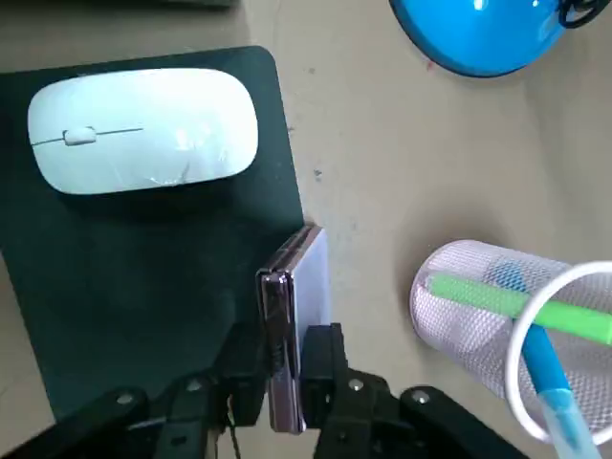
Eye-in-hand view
Question: Give your best guess for how wide the white mouse at (144, 129) is. Tell me briefly.
Answer: I'd estimate 56 millimetres.

Question: What's your best estimate of how long the white mouse at (144, 129) is? Tell me briefly.
Answer: Around 110 millimetres, longest side.

